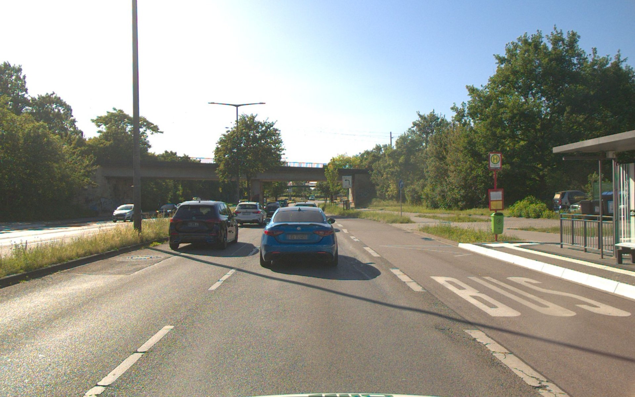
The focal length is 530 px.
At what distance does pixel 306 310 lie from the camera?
7692mm

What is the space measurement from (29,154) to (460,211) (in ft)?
125

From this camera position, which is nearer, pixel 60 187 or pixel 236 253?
pixel 236 253

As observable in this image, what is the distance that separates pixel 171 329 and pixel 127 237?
1204cm

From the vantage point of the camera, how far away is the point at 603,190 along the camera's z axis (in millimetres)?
12968

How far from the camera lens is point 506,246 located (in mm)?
16965

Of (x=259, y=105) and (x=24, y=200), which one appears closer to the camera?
(x=24, y=200)

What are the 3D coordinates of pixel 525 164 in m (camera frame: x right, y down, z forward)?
(14.38, -2.07, 37.89)

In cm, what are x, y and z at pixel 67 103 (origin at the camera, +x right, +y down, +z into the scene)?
(-3495, -1200, 7320)

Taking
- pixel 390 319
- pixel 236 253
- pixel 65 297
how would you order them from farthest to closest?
pixel 236 253 → pixel 65 297 → pixel 390 319

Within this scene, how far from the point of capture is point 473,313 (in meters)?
7.67

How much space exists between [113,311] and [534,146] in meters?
41.2

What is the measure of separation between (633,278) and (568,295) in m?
1.68

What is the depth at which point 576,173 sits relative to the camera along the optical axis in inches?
1462

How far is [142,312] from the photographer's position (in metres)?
7.60

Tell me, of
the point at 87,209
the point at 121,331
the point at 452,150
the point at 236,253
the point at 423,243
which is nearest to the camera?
the point at 121,331

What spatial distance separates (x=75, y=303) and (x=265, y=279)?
3846mm

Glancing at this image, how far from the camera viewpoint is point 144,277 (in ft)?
36.7

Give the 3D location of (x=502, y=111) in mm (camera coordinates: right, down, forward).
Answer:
(13019, -5805, 38732)

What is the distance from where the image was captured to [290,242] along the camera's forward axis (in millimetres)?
11752

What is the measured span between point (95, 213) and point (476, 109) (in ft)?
142

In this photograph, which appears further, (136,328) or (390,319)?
(390,319)

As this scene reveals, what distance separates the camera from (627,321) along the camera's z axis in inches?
283
